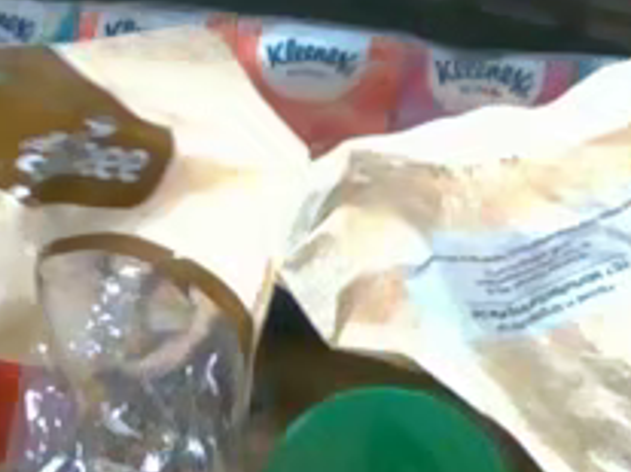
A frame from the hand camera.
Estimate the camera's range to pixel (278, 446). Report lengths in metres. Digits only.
0.248

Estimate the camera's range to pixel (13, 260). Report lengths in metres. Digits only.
0.291

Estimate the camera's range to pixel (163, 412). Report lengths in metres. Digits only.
0.249

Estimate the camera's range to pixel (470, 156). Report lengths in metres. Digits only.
0.265

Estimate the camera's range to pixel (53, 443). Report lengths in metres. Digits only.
0.249

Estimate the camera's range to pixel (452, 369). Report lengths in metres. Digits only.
0.238

